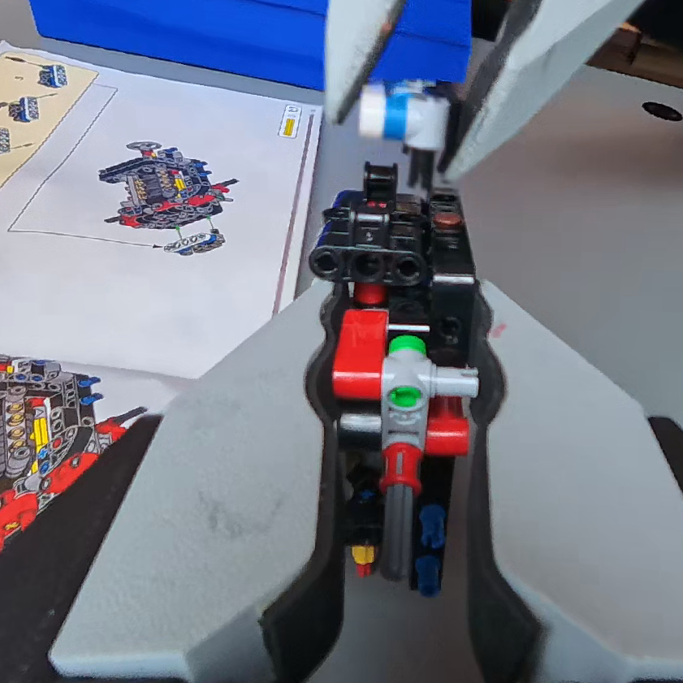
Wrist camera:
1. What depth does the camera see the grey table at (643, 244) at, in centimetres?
It's roughly 36.6 centimetres from the lens.
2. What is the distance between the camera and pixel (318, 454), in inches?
That's 3.5 inches.
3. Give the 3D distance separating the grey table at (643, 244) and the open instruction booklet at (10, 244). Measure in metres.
I'd say 0.323 metres.
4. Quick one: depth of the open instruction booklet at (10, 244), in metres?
That's 0.289 metres.
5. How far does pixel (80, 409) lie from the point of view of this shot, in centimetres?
Pixel (80, 409) sits about 20.9 centimetres away.
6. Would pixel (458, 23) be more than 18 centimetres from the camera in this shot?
Yep
